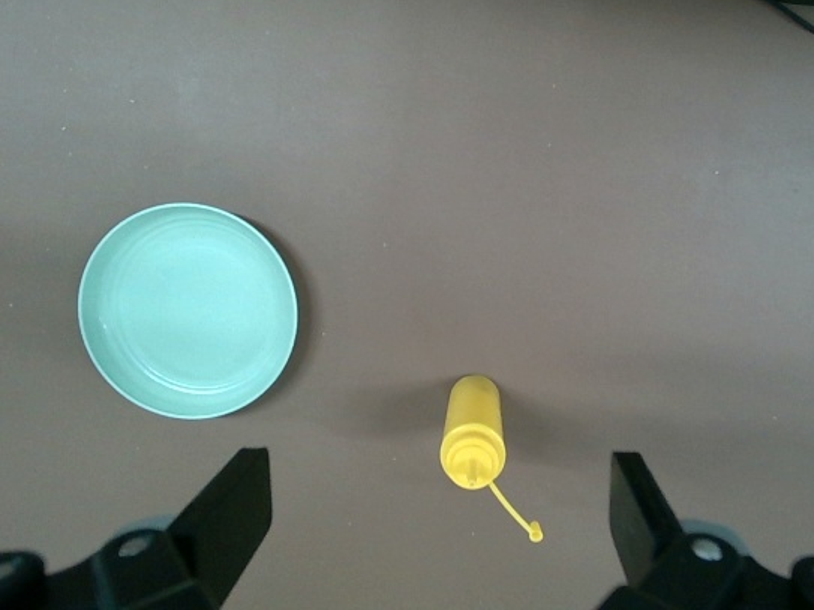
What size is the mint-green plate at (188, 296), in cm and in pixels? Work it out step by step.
Actual size ≈ 19.6 cm
Opposite edges: (78, 310), (296, 310)
Size in pixels = 296 − 78 = 218 px
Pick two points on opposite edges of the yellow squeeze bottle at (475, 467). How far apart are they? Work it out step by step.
Actual size ≈ 4.3 cm
Opposite edges: (448, 476), (505, 458)
Size in pixels = √((505 − 448)² + (476 − 458)²) = 60 px
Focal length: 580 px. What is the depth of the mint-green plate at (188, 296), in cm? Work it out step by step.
Depth = focal length × actual size ÷ size in pixels = 580 × 19.6 ÷ 218 = 52.1 cm
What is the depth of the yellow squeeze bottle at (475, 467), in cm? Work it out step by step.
Depth = focal length × actual size ÷ size in pixels = 580 × 4.3 ÷ 60 = 41.6 cm
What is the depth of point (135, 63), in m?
0.528
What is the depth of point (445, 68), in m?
0.529
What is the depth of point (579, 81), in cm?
53.1
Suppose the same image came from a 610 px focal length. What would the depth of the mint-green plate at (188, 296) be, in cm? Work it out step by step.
Depth = focal length × actual size ÷ size in pixels = 610 × 19.6 ÷ 218 = 54.8 cm
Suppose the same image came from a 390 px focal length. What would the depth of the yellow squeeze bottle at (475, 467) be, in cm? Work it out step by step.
Depth = focal length × actual size ÷ size in pixels = 390 × 4.3 ÷ 60 = 27.9 cm
